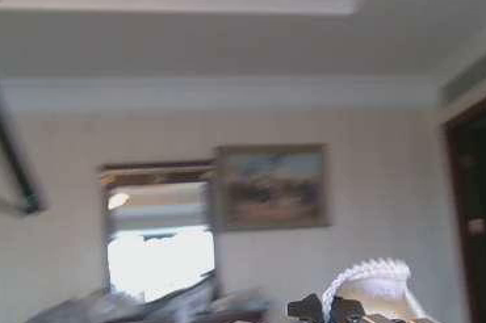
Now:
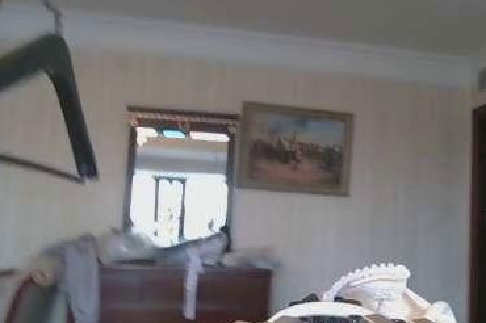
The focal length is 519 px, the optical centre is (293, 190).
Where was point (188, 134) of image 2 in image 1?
[166, 187]
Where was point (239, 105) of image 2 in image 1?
[213, 151]
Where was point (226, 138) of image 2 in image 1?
[204, 185]
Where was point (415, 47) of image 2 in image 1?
[376, 73]
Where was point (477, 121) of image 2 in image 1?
[447, 135]
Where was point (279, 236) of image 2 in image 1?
[267, 276]
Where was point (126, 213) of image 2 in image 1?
[110, 272]
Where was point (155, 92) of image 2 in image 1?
[126, 148]
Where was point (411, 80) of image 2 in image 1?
[377, 105]
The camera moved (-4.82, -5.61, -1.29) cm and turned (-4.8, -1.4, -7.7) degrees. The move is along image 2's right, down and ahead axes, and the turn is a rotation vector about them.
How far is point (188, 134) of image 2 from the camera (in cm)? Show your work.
Same point in image 1: (166, 187)
Lens distortion: small
Without the rotation = (166, 187) rotated by (4.8, 1.4, 7.7) degrees = (183, 127)
Shift in y = 127 - 134 = -7 px, too small to triangulate
Depth by eye ≈ 351.7 cm
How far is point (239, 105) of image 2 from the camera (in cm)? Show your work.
Same point in image 1: (213, 151)
Lens distortion: small
Without the rotation = (213, 151) rotated by (4.8, 1.4, 7.7) degrees = (234, 98)
Shift in y = 98 - 105 = -7 px, too small to triangulate
Depth by eye ≈ 363.8 cm
